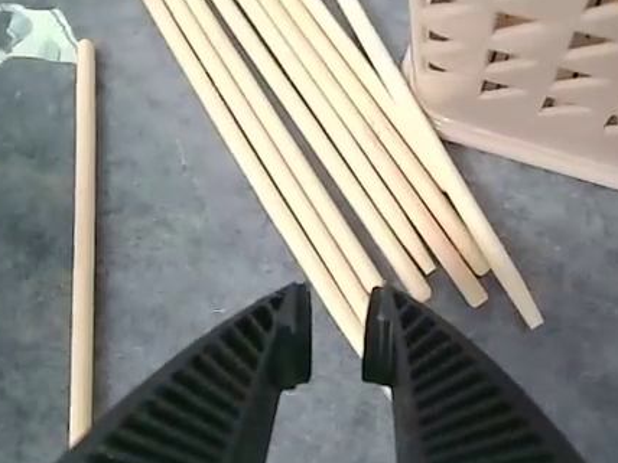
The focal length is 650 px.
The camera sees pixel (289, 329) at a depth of 0.12 meters.
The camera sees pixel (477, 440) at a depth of 0.09 meters.
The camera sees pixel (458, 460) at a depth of 0.09 meters.
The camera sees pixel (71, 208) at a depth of 0.21 meters.
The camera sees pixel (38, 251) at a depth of 0.21 meters.
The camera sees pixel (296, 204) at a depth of 0.20 meters.
